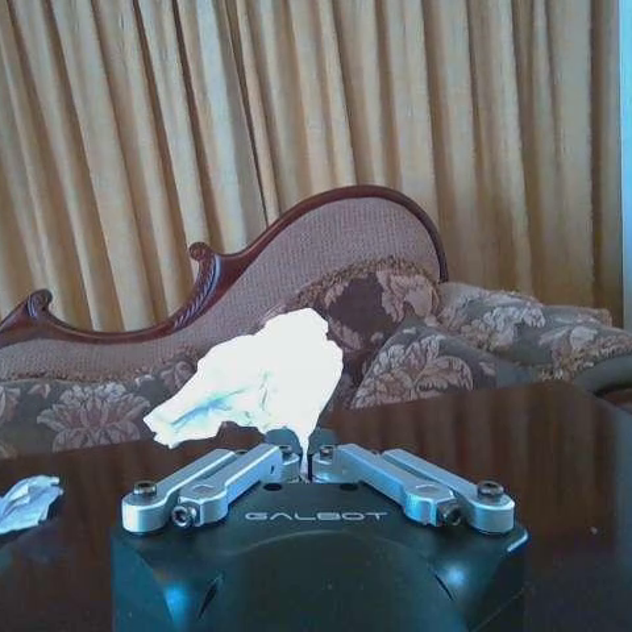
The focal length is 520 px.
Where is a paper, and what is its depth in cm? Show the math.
Pixel: (17, 510)
Edges: (10, 490), (22, 528)
Size in the image = sqrt((22 - 10)^2 + (528 - 490)^2) = 40 px
True size: about 3.3 cm
Depth = focal length * true size / size in the image = 520 * 3.3 / 40 = 42.9 cm
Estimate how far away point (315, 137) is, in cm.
220.6
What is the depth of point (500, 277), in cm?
231.6
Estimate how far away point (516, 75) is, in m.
2.13
